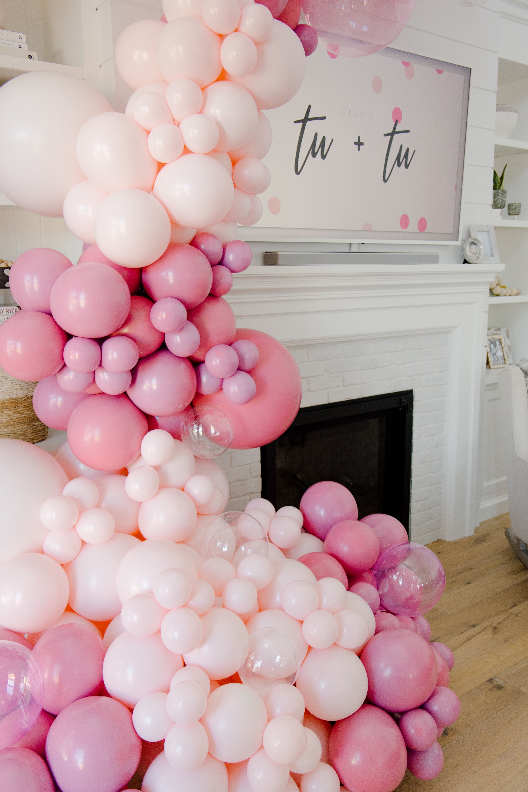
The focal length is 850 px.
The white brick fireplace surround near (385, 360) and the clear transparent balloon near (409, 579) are 6 feet apart.
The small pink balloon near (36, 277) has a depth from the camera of 8 feet.
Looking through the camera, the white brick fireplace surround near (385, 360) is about 14 feet away.
